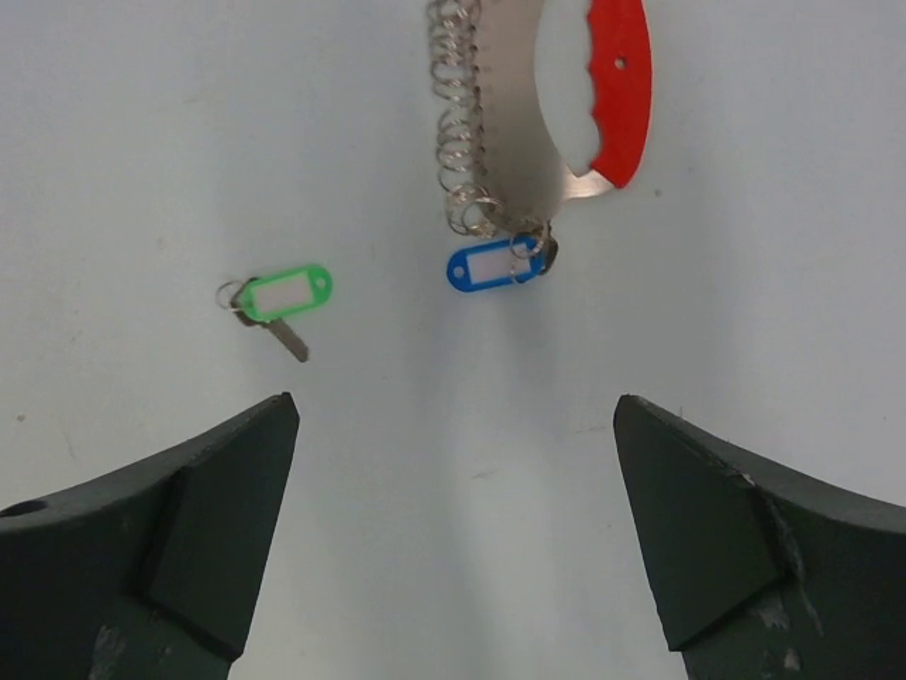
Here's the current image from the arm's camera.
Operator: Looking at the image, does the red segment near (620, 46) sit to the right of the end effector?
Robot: Yes.
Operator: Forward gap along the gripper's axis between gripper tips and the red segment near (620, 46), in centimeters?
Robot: 20.3
